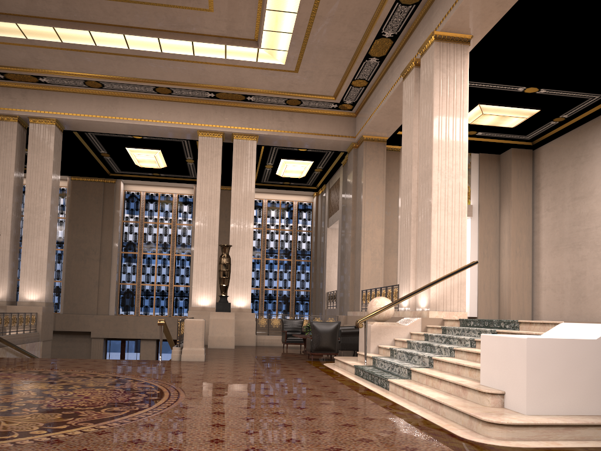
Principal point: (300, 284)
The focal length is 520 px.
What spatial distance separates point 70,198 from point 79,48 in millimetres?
9743

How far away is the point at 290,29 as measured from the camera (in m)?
11.6

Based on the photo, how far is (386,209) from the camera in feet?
53.1

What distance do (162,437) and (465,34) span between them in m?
9.34

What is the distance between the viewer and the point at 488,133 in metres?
15.3

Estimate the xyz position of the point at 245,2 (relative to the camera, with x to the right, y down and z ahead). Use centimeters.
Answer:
(-116, -591, 1081)

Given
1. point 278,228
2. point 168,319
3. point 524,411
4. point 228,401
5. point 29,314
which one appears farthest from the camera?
point 278,228

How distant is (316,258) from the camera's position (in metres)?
22.6

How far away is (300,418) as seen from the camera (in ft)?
15.5

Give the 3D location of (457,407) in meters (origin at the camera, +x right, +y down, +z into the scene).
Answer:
(1.43, 1.12, 4.72)

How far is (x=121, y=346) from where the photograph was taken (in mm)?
21374

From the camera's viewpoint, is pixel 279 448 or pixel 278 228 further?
pixel 278 228

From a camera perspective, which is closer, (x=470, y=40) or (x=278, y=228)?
(x=470, y=40)

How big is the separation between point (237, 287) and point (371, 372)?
8457 mm

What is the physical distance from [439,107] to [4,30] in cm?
1007

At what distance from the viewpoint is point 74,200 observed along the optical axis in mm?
21287

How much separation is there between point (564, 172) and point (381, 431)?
13291 mm

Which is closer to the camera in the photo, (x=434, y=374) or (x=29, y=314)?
(x=434, y=374)

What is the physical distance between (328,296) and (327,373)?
39.1ft

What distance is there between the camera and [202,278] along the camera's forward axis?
1526 cm

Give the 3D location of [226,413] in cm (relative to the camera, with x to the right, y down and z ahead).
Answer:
(-70, 122, 491)

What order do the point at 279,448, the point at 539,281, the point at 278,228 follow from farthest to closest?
the point at 278,228 > the point at 539,281 > the point at 279,448

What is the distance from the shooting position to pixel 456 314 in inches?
375
